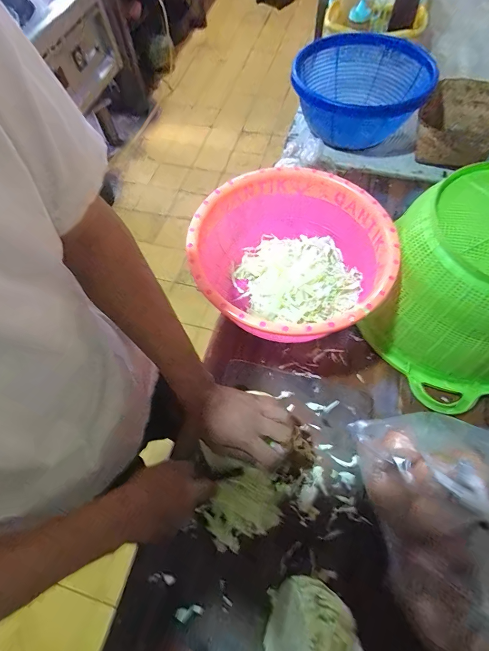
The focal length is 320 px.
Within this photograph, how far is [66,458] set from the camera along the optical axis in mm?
326

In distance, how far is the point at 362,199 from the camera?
0.532m

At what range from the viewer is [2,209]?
0.210m

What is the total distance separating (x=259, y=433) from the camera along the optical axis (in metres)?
0.401

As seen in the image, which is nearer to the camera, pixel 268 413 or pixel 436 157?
pixel 268 413

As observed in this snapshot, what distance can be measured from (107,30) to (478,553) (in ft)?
7.080

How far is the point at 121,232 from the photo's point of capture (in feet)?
1.145

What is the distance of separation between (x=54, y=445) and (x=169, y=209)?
1.643 m

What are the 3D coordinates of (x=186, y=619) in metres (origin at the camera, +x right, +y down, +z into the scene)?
(-0.073, 0.371, 0.408)

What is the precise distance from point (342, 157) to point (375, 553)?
0.784 meters

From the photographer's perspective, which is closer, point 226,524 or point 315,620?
point 315,620

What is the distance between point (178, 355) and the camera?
40.3cm

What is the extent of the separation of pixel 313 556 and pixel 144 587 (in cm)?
23.0

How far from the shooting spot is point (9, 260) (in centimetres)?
22.2

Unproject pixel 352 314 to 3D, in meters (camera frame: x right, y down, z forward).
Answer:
(0.145, -0.014, 0.436)

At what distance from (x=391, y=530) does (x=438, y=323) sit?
0.921ft

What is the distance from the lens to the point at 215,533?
17.52 inches

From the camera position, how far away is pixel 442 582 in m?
0.361

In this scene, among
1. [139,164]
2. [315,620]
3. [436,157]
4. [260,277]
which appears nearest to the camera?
[315,620]

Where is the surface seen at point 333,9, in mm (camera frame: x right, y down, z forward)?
(261, -927, 950)

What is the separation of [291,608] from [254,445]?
17.1 cm

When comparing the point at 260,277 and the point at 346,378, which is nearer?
the point at 346,378

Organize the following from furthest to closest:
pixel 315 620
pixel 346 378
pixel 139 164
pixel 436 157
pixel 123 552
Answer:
pixel 139 164, pixel 123 552, pixel 436 157, pixel 346 378, pixel 315 620
